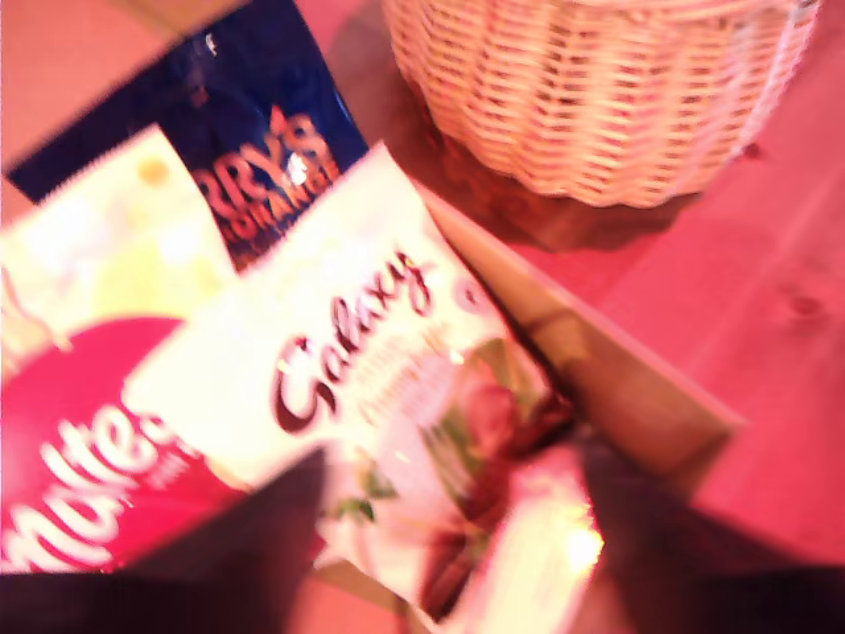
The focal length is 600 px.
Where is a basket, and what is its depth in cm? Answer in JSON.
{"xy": [600, 102], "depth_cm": 23.3}
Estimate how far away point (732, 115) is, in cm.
23.4
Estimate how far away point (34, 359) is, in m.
0.170
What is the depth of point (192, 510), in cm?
17.6
